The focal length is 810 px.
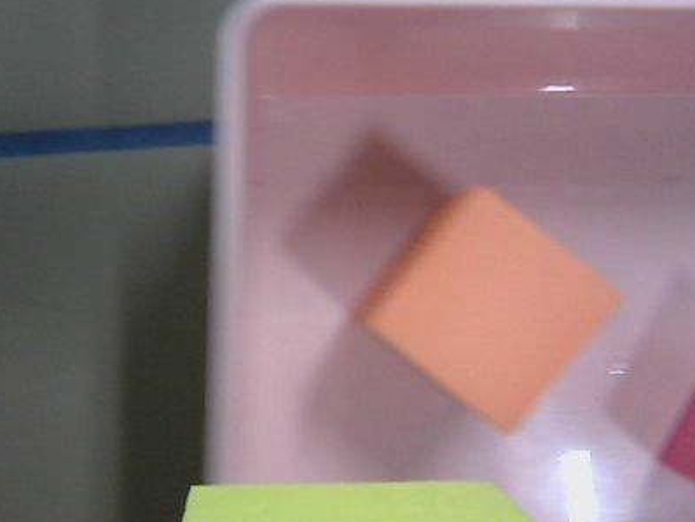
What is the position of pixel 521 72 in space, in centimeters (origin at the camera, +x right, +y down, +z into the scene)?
(6.5, -7.1, 30.9)

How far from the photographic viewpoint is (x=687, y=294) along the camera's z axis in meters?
0.351

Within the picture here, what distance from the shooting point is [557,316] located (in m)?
0.281

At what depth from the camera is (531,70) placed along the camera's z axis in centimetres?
30.7

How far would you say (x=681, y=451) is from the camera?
0.339 metres

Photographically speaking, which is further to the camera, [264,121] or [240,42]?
[264,121]

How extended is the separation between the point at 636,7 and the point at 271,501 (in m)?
0.183

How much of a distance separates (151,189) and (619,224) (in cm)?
19.4

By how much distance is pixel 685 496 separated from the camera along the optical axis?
1.152 ft

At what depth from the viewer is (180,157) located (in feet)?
1.069

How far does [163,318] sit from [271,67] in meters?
0.111

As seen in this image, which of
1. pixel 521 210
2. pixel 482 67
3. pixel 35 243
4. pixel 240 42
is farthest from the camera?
pixel 521 210

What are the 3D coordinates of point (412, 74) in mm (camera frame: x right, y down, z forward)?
(24, -70, 305)

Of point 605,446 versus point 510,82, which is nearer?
point 510,82

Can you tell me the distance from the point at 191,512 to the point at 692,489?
11.28 inches

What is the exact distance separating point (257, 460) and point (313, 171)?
0.119m

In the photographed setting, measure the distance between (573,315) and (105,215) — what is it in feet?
0.599

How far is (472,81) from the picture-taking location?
0.317 metres

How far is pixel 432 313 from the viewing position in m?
0.276

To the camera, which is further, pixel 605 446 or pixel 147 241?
pixel 605 446

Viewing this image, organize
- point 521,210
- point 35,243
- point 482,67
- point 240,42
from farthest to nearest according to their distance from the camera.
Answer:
point 521,210 > point 35,243 > point 482,67 > point 240,42

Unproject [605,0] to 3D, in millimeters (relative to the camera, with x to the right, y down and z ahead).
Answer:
(74, -75, 238)

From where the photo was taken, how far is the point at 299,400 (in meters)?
0.331
